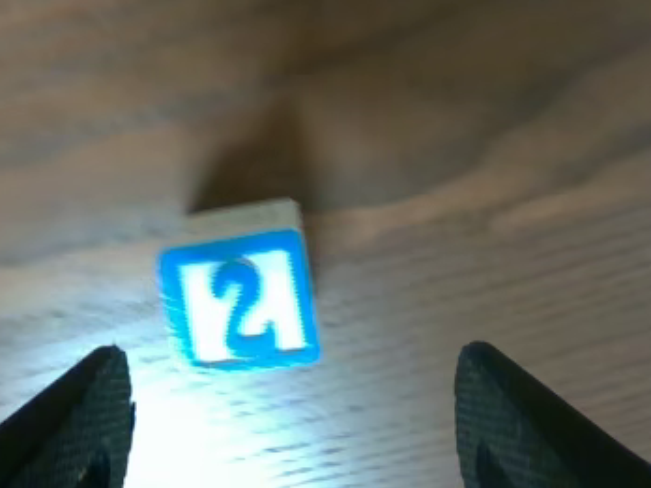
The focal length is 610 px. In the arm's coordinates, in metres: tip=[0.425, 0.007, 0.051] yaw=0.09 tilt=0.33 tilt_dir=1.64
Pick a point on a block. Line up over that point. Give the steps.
Block: pixel (234, 273)
Spot straight below the gripper: (283, 324)
Offset right in the picture: about -0.010 m
Offset up in the picture: about 0.011 m
Picture right, in the arm's axes = (cos(yaw), sin(yaw)) = (cos(0.09), sin(0.09)) = (0.996, 0.090)
Picture up, in the arm's axes = (-sin(yaw), cos(yaw)) = (-0.090, 0.996)
Move = offset right * picture right + offset up * picture up = -0.010 * (0.996, 0.090) + 0.011 * (-0.090, 0.996) = (-0.011, 0.010) m
Target = tip + move = (0.425, 0.007) + (-0.011, 0.010) = (0.414, 0.017) m
Length of the move = sqrt((-0.011)^2 + 0.010^2) = 0.015 m
Lined up to begin with (within 0.02 m)? 0.015 < 0.02, so yes
